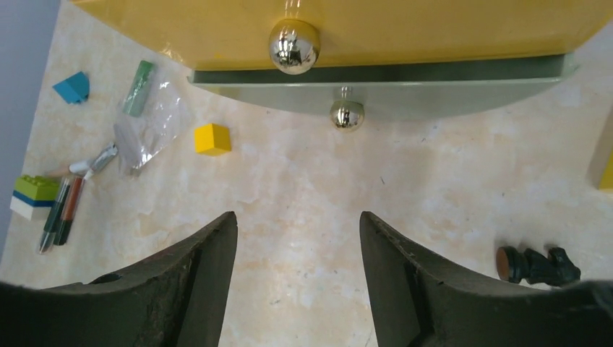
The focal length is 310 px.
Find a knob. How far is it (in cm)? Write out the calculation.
Pixel: (294, 35)
Opposite edges: (269, 47), (319, 47)
Size in pixels = 319 - 269 = 50 px
Actual size ≈ 2.2 cm
Distance from the camera = focal length · actual size / size in pixels = 310 · 2.2 / 50 = 13.6 cm
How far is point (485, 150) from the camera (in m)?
0.220
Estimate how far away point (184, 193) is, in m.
0.344
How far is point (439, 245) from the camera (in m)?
0.227
